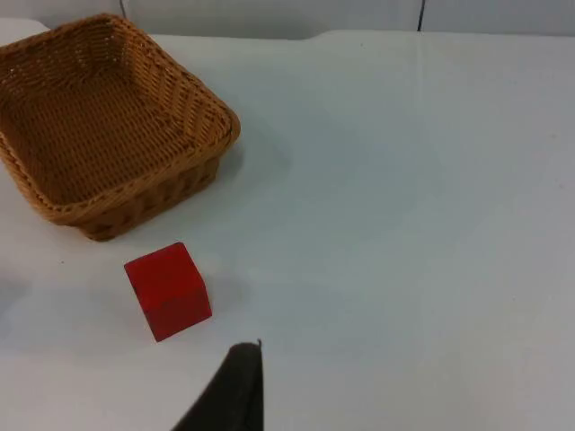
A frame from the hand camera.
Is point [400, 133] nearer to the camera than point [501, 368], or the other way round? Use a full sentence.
Between point [501, 368] and point [400, 133], the one more in the foreground is point [501, 368].
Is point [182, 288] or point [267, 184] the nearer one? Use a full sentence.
Of point [182, 288] and point [267, 184], the one in front from the camera's view is point [182, 288].
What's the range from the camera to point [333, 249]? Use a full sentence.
From where the picture was taken, point [333, 249] is about 0.491 m away.
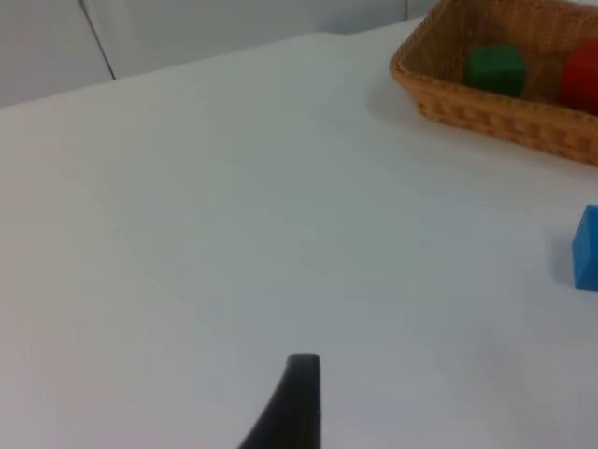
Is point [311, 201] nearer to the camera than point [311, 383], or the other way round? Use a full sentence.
Between point [311, 383] and point [311, 201], the one more in the foreground is point [311, 383].
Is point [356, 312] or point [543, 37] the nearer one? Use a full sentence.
Of point [356, 312] and point [543, 37], the one in front from the camera's view is point [356, 312].
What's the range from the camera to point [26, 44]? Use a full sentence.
From where the picture was taken, point [26, 44] is about 0.677 m away.
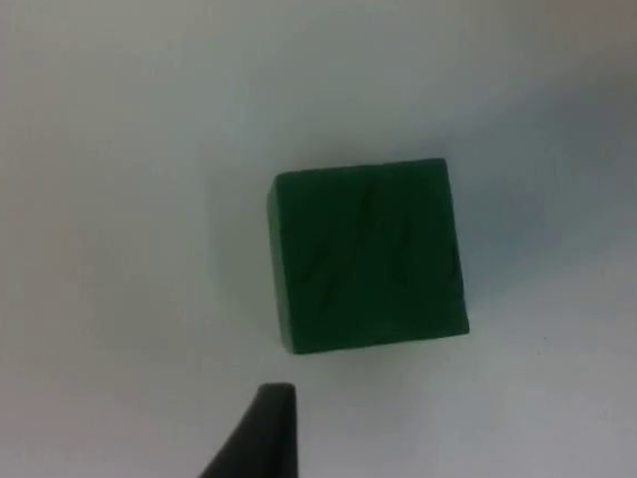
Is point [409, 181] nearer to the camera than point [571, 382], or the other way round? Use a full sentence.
Between point [571, 382] and point [409, 181], the one more in the foreground is point [409, 181].
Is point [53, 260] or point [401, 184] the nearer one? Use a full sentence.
Of point [53, 260] and point [401, 184], the one in front from the camera's view is point [401, 184].
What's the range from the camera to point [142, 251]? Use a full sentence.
From where the picture was taken, point [142, 251] is about 0.232 m away.
